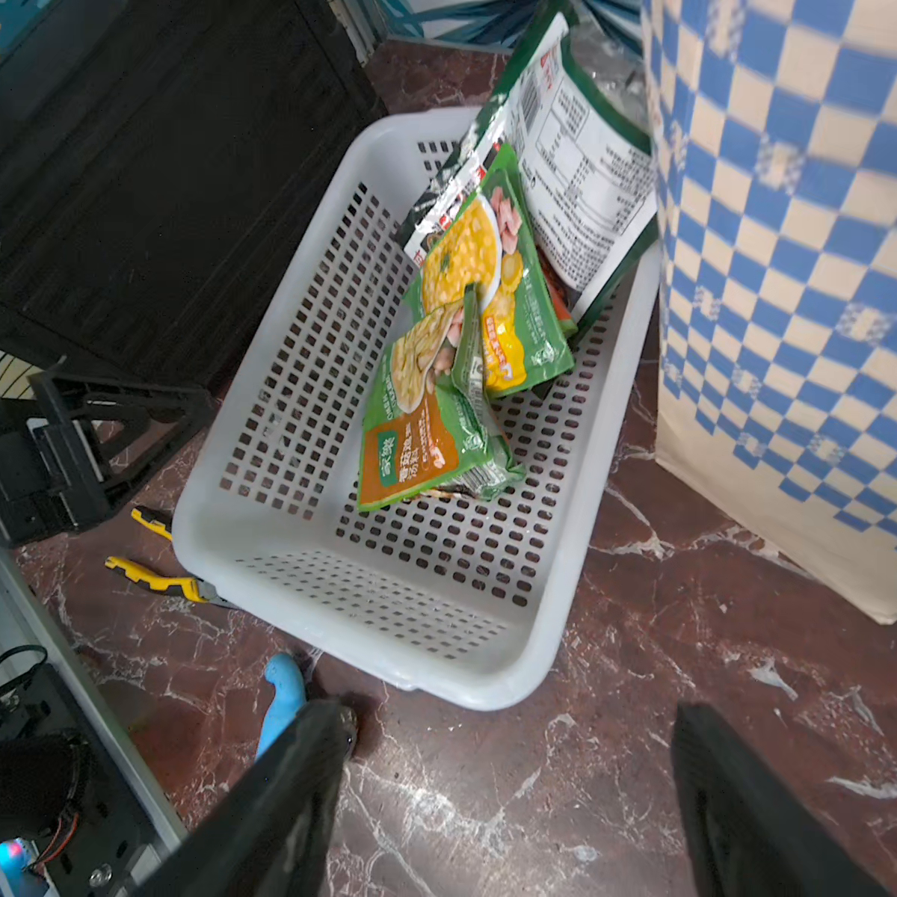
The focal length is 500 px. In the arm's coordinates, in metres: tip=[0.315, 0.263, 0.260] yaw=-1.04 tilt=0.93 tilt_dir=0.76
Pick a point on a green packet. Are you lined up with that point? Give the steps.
Green packet: at (433, 443)
Spot straight below the gripper: (619, 703)
Gap right in the image ≈ -0.100 m
Gap up in the image ≈ 0.142 m
Image right, in the arm's axes = (cos(yaw), sin(yaw)) = (cos(-1.04), sin(-1.04)) = (0.506, -0.862)
Image up, in the arm's axes = (-sin(yaw), cos(yaw)) = (0.862, 0.506)
Move = gap right × image right + gap up × image up = -0.100 × (0.506, -0.862) + 0.142 × (0.862, 0.506) = (0.072, 0.158) m
New position = tip + move = (0.315, 0.263) + (0.072, 0.158) = (0.387, 0.421) m
Length of the move = √(0.072² + 0.158²) = 0.174 m
Lined up (within 0.02 m)? 0.174 ≥ 0.02, so no
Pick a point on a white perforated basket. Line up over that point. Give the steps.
White perforated basket: at (433, 590)
Spot straight below the gripper: (619, 703)
Gap right in the image ≈ -0.123 m
Gap up in the image ≈ 0.067 m
Image right, in the arm's axes = (cos(yaw), sin(yaw)) = (cos(-1.04), sin(-1.04)) = (0.506, -0.862)
Image up, in the arm's axes = (-sin(yaw), cos(yaw)) = (0.862, 0.506)
Move = gap right × image right + gap up × image up = -0.123 × (0.506, -0.862) + 0.067 × (0.862, 0.506) = (-0.004, 0.140) m
New position = tip + move = (0.315, 0.263) + (-0.004, 0.140) = (0.311, 0.403) m
Length of the move = √((-0.004)² + 0.140²) = 0.140 m
Lined up before moving (within 0.02 m)? 0.140 ≥ 0.02, so no
